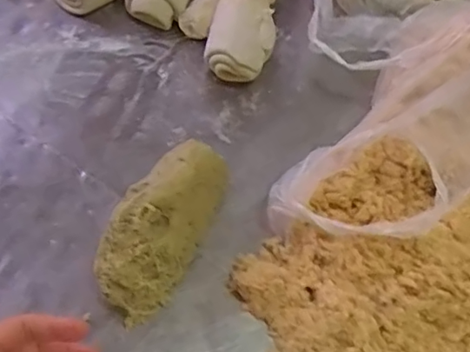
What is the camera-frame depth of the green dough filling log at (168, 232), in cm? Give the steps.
Edges: (212, 148), (124, 322)
True size parallel to the image plane ≈ 17.9 cm
Apparent size = sqrt((212 - 124)^2 + (322 - 148)^2) = 195 px
Focal length ≈ 540 px
Depth = focal length * true size / apparent size = 540 * 17.9 / 195 = 49.6 cm
